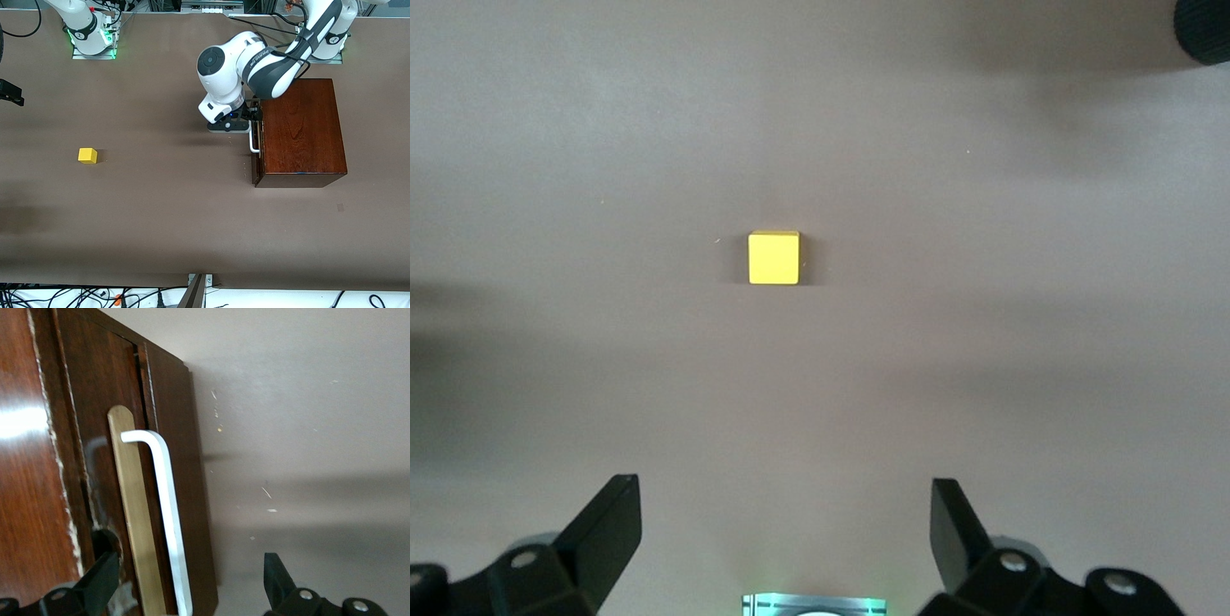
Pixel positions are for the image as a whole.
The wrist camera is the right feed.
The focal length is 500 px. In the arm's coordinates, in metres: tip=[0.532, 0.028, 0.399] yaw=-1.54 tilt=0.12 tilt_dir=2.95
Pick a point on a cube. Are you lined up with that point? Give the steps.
Cube: pixel (775, 258)
Spot straight below the gripper: (819, 281)
Error right in the picture ~ -0.041 m
Error up in the picture ~ 0.032 m
Picture right, in the arm's axes = (cos(yaw), sin(yaw)) = (cos(-1.54), sin(-1.54)) = (0.031, -1.000)
Picture up, in the arm's axes = (-sin(yaw), cos(yaw)) = (1.000, 0.031)
Move = error right * picture right + error up * picture up = -0.041 * (0.031, -1.000) + 0.032 * (1.000, 0.031) = (0.031, 0.042) m
New position = tip + move = (0.532, 0.028) + (0.031, 0.042) = (0.563, 0.070) m
Length of the move = sqrt(0.031**2 + 0.042**2) = 0.052 m
Lined up (within 0.02 m)? 0.052 >= 0.02, so no
